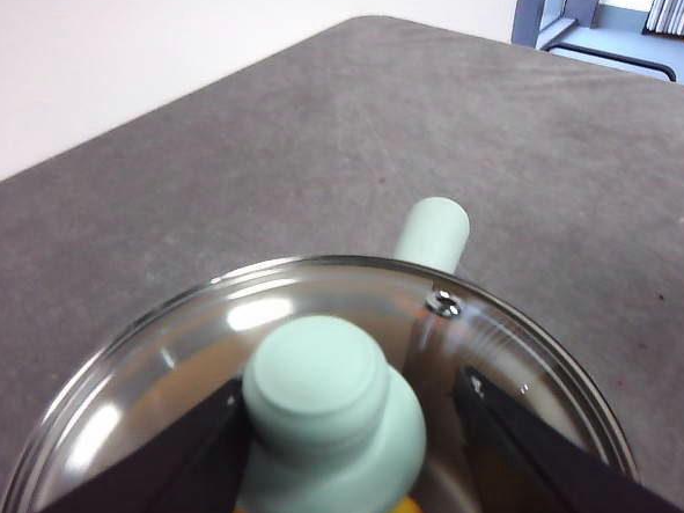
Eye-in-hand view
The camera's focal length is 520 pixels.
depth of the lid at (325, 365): 0.106 meters.
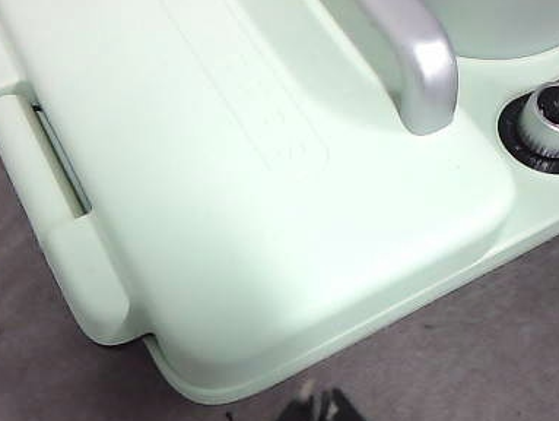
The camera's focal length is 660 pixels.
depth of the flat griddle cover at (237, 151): 0.283 meters.
